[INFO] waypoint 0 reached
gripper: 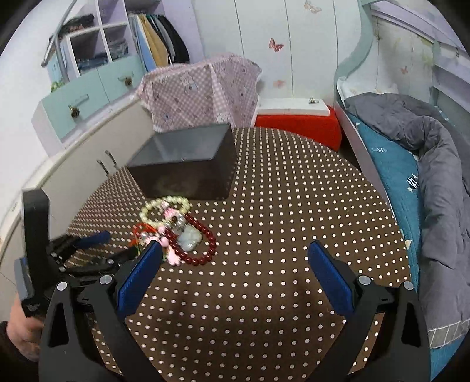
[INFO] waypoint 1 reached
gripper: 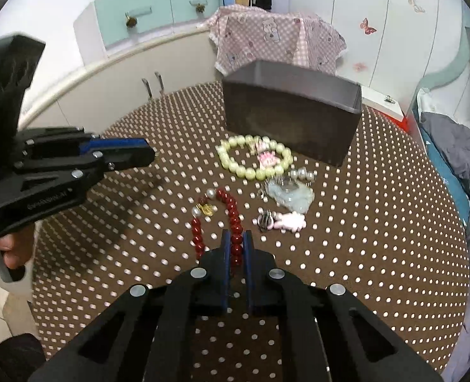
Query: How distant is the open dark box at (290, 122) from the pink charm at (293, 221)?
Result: 9.5 centimeters.
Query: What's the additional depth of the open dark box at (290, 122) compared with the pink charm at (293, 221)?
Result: 3.3 centimeters.
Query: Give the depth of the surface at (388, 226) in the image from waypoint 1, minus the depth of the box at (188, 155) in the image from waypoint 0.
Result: -6.7 centimeters.
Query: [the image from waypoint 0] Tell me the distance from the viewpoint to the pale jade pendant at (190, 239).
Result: 19.6 centimeters.
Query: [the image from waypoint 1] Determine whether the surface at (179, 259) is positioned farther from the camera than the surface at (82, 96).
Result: No.
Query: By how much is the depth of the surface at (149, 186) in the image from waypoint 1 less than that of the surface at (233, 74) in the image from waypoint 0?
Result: 78.4 centimeters.
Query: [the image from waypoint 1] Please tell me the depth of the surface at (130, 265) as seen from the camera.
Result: 13.2 centimeters.
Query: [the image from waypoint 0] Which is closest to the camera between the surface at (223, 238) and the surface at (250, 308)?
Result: The surface at (250, 308).
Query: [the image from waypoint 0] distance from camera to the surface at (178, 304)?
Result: 14.8 centimeters.
